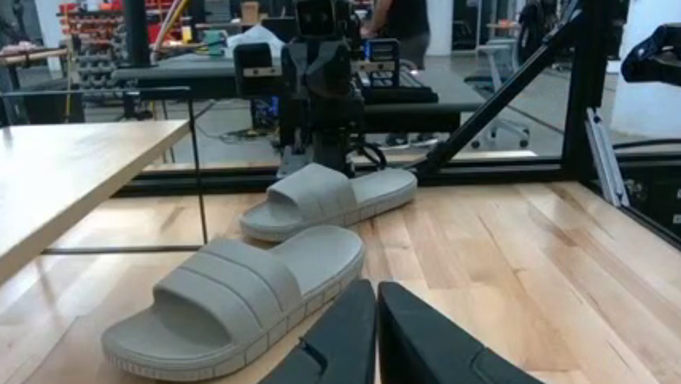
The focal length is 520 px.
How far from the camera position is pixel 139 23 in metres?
1.026

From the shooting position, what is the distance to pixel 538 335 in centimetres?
39.0

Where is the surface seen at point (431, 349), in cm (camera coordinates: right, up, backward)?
(1.3, -2.2, -7.3)

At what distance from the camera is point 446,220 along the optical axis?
0.610 metres

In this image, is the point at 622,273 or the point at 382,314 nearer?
the point at 382,314

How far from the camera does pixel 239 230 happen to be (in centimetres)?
60.6

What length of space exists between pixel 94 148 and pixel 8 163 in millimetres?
61

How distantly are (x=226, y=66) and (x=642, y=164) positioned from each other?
0.724 metres

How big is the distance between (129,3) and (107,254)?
649mm

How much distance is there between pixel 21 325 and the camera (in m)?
0.423

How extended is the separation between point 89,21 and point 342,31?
4.256m

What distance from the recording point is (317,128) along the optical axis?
0.712 metres

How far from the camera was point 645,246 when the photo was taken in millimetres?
527

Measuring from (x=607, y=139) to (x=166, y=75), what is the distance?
0.767 meters

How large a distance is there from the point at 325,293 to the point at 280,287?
0.186ft

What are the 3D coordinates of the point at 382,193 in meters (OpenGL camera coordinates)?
(0.051, -0.002, -0.629)

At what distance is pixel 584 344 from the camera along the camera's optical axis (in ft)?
1.233

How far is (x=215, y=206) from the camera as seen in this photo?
0.680m

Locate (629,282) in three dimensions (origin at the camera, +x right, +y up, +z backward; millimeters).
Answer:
(257, -81, -460)

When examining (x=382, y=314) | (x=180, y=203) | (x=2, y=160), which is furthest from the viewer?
(x=180, y=203)

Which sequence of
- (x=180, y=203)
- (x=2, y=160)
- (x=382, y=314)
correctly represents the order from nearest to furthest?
1. (x=382, y=314)
2. (x=2, y=160)
3. (x=180, y=203)

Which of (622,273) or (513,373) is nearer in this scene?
(513,373)
